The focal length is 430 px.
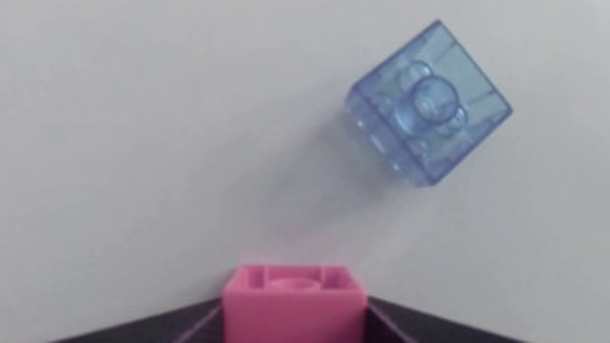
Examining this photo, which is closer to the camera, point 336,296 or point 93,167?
point 336,296

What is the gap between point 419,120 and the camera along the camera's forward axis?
103 millimetres

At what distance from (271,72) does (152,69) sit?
3.7 cm

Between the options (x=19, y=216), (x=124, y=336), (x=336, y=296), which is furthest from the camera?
(x=19, y=216)

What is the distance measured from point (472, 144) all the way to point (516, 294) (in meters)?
0.06

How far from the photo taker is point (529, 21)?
0.13 m

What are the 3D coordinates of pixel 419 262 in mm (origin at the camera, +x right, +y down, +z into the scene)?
(34, 27, 122)

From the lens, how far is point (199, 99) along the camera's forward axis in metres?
0.12

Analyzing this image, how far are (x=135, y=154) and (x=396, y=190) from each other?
0.256 feet

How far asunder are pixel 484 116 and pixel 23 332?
0.518ft

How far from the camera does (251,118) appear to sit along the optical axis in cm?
12.3

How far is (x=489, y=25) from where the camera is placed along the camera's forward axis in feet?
0.42

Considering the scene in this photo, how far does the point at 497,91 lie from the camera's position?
10.3 centimetres

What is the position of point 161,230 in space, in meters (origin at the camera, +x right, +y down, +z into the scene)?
(-0.042, 0.017, 0.120)

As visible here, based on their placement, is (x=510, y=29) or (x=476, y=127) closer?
(x=476, y=127)

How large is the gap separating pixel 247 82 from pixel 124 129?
4.0 centimetres

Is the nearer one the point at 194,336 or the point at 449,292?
the point at 194,336

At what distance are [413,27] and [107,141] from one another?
10.1 cm

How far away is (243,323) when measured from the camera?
0.09 m

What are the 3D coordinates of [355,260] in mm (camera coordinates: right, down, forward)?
(15, 26, 122)

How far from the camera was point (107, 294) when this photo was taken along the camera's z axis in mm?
118

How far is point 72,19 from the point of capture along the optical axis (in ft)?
0.41

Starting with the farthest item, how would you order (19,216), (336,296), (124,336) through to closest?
(19,216)
(336,296)
(124,336)
